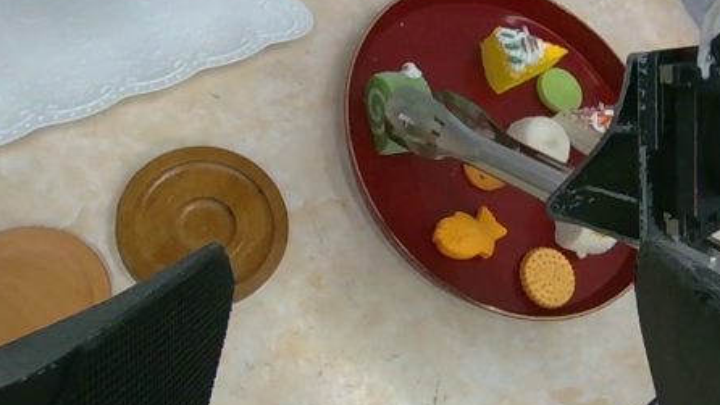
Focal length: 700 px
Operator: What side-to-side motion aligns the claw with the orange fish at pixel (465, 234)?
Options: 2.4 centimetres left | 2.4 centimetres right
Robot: 2.4 centimetres right
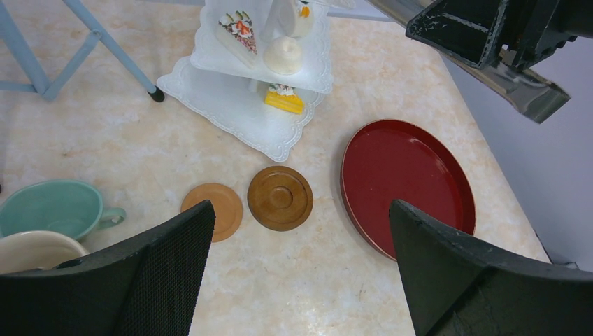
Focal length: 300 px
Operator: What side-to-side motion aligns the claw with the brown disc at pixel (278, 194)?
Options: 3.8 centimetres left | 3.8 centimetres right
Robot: 3.8 centimetres left
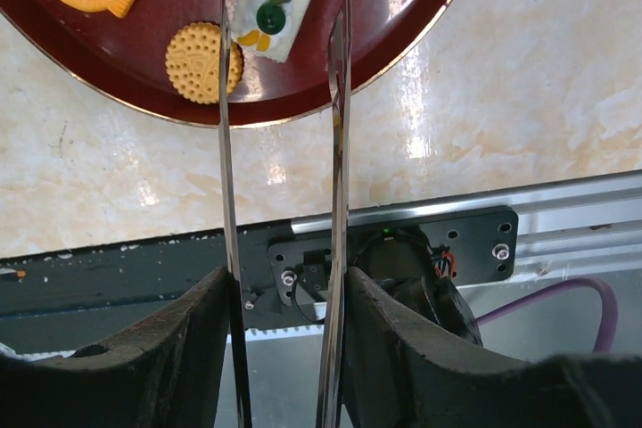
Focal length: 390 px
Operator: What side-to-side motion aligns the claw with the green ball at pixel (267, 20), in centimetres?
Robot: 1.0 centimetres left
